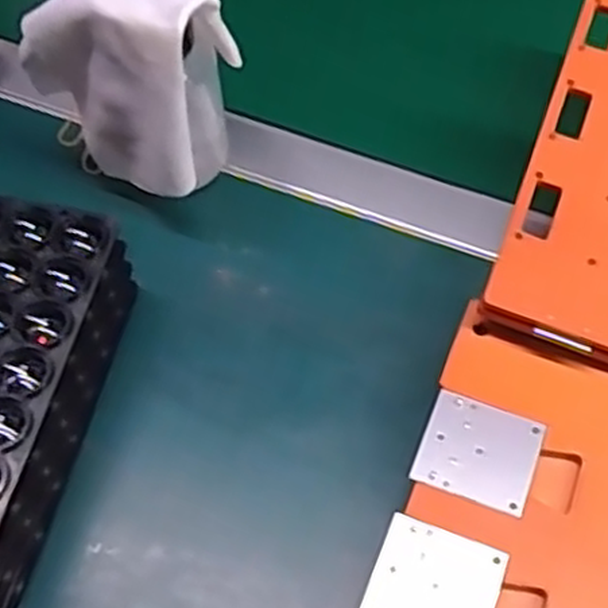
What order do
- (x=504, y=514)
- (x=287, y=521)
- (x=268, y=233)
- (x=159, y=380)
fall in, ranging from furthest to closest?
(x=268, y=233)
(x=159, y=380)
(x=287, y=521)
(x=504, y=514)

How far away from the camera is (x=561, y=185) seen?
394mm

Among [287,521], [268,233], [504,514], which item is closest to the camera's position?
[504,514]

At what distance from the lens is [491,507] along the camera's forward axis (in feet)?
1.120

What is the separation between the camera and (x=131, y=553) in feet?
1.210

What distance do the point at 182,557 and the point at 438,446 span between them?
11.9cm

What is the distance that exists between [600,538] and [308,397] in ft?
0.475

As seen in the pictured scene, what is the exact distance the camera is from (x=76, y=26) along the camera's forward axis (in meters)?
0.392

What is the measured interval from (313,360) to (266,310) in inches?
1.54

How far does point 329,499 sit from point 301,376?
0.205 ft

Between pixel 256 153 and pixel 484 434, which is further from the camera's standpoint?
pixel 256 153

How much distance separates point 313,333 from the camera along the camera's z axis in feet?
1.385

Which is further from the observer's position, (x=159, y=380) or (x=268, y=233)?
(x=268, y=233)

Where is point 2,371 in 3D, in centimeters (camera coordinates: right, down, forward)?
(-12.3, 2.8, 35.7)

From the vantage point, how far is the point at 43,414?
0.347 m

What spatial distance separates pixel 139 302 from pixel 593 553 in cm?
24.4

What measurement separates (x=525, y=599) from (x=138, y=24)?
28.1 centimetres

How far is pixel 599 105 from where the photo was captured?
0.413m

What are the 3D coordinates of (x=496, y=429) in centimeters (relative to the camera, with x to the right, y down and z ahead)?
(8.2, 5.3, 35.9)

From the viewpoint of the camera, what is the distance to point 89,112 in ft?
1.427

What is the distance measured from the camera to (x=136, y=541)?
0.372m

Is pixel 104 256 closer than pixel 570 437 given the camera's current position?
No

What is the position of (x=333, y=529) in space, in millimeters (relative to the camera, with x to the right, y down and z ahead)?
(13, 98, 369)
